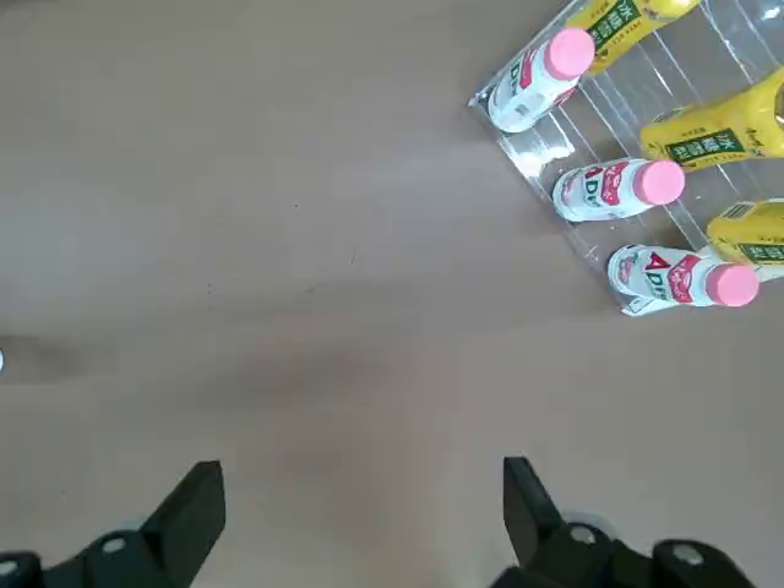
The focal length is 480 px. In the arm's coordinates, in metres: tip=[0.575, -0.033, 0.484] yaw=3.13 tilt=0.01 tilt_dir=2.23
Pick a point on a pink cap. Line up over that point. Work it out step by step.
Pink cap: at (570, 52)
Where the gripper would land: (385, 292)
Error right in the picture ~ 0.162 m
Error up in the picture ~ 0.227 m
Picture right, in the arm's axes = (cos(yaw), sin(yaw)) = (cos(3.13), sin(3.13)) = (-1.000, 0.012)
Picture up, in the arm's axes = (-sin(yaw), cos(yaw)) = (-0.012, -1.000)
Move = error right * picture right + error up * picture up = 0.162 * (-1.000, 0.012) + 0.227 * (-0.012, -1.000) = (-0.165, -0.225) m
Goal = tip + move = (0.575, -0.033) + (-0.165, -0.225) = (0.410, -0.258) m
Length of the move = sqrt((-0.165)**2 + (-0.225)**2) = 0.279 m
Lined up already (within 0.02 m)? 0.279 >= 0.02, so no
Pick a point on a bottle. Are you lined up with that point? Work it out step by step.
Bottle: at (540, 80)
Where the gripper would land: (385, 292)
Error right in the picture ~ 0.147 m
Error up in the picture ~ 0.214 m
Picture right, in the arm's axes = (cos(yaw), sin(yaw)) = (cos(3.13), sin(3.13)) = (-1.000, 0.012)
Picture up, in the arm's axes = (-sin(yaw), cos(yaw)) = (-0.012, -1.000)
Move = error right * picture right + error up * picture up = 0.147 * (-1.000, 0.012) + 0.214 * (-0.012, -1.000) = (-0.150, -0.212) m
Goal = tip + move = (0.575, -0.033) + (-0.150, -0.212) = (0.425, -0.245) m
Length of the move = sqrt((-0.150)**2 + (-0.212)**2) = 0.260 m
Lined up (within 0.02 m)? 0.260 >= 0.02, so no
